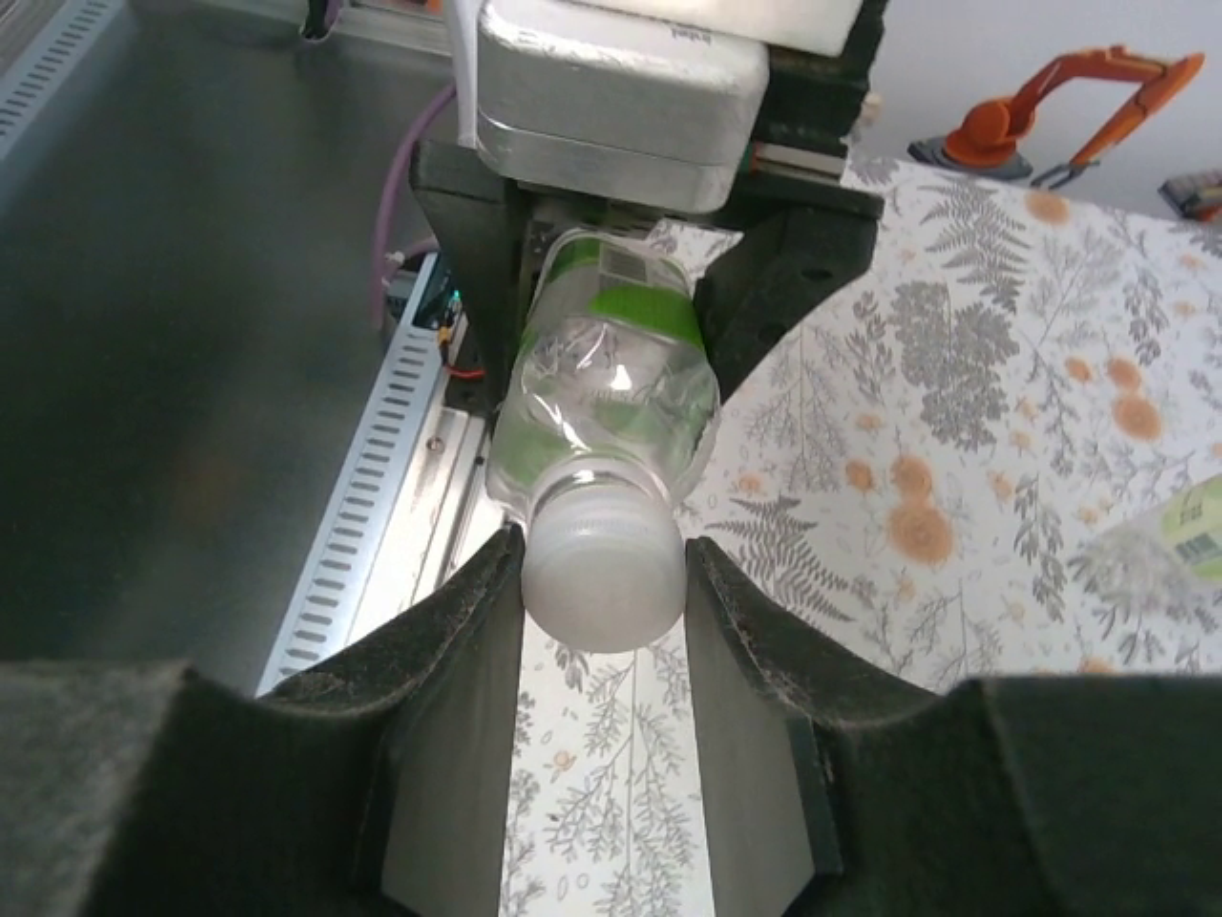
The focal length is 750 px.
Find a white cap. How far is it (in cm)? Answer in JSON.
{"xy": [602, 564], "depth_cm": 13.9}
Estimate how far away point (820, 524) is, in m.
0.508
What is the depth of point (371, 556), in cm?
46.7
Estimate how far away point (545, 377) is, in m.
0.179
